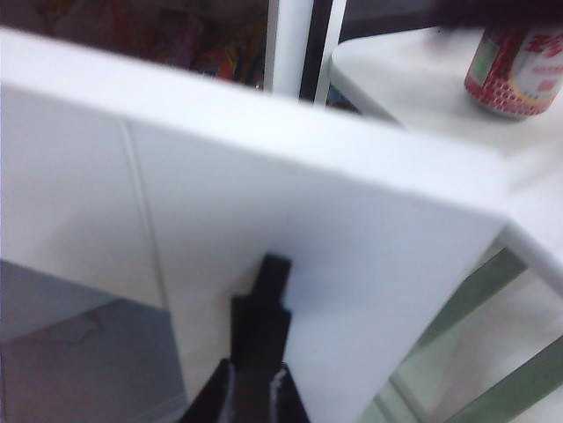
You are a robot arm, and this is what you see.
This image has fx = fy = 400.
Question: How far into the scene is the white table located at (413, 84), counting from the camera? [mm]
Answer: Roughly 365 mm from the viewpoint.

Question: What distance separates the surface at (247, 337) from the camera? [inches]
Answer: About 3.8 in.

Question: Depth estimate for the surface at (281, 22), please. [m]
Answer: It's 0.326 m away.

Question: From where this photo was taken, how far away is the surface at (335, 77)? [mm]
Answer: About 372 mm.

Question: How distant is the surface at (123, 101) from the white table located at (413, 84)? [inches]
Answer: I get 12.8 in.

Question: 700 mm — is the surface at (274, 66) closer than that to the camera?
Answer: yep

